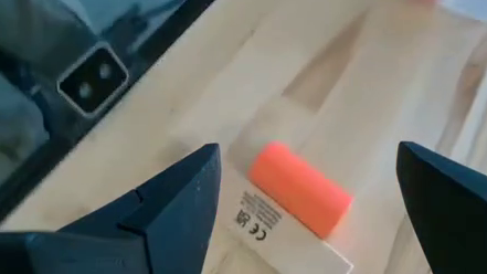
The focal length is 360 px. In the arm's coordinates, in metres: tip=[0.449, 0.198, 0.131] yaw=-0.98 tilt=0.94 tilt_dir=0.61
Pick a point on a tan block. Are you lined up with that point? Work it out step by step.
Tan block: pixel (270, 227)
Where the gripper would land if it went straight down: (301, 238)
Error right in the image ~ -0.019 m
Error up in the image ~ 0.008 m
Image right, in the arm's axes = (cos(yaw), sin(yaw)) = (cos(-0.98), sin(-0.98)) = (0.557, -0.830)
Image up, in the arm's axes = (-sin(yaw), cos(yaw)) = (0.830, 0.557)
Move = error right * image right + error up * image up = -0.019 * (0.557, -0.830) + 0.008 * (0.830, 0.557) = (-0.004, 0.020) m
Goal = tip + move = (0.449, 0.198) + (-0.004, 0.020) = (0.445, 0.218) m
Length of the move = sqrt((-0.004)**2 + 0.020**2) = 0.02040 m
Lined up (within 0.02 m)? 0.02040 >= 0.02, so no
